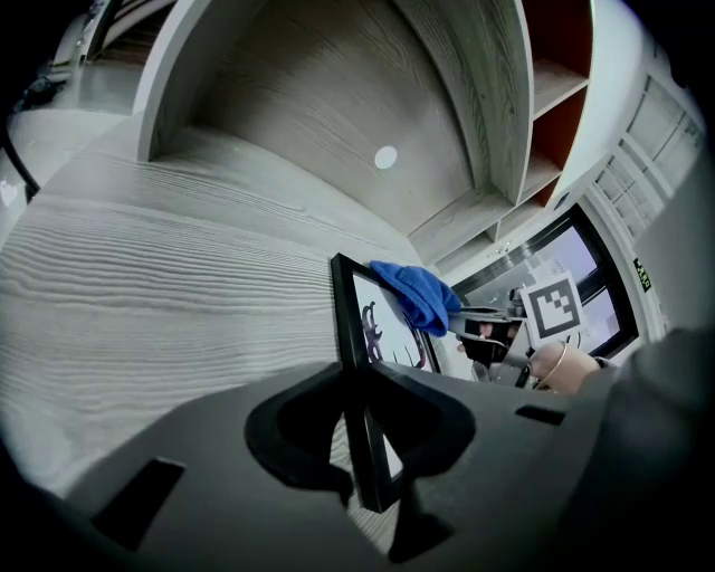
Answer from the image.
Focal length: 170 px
<question>What distance is the point at 313,321 from the camera at? Use a full sentence.</question>
<answer>The point at 313,321 is at a depth of 0.115 metres.</answer>
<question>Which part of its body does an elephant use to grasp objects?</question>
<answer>An elephant uses its trunk to grasp objects.</answer>
<question>Determine the distance from the cloth at 413,293 to the point at 279,200. Use a full sentence.</question>
<answer>The distance of the cloth at 413,293 from the point at 279,200 is about 0.176 metres.</answer>
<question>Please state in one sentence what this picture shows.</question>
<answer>A wide-angle view from a gripper shows a black-framed picture on a pale wood-grain surface, with a blue cloth held against it by another hand-held gripper.</answer>
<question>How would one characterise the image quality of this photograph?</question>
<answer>Strong fisheye distortion with dark corners.</answer>
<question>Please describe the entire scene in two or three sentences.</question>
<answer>A black-framed picture rests on a light wood-grain surface beneath wooden shelving, some of which has reddish-orange interior panels. A person's hand operates a second gripper bearing a black-and-white square marker, and a blue cloth lies at its tip against the frame. Dark gripper jaws occupy the foreground, and a large dark-framed window or screen is visible in the background.</answer>
<question>Distance from camera: which is greater, the cloth at 413,293 or the point at 459,275? Use a full sentence.</question>
<answer>Of the two, the cloth at 413,293 and the point at 459,275, the farther is the point at 459,275.</answer>
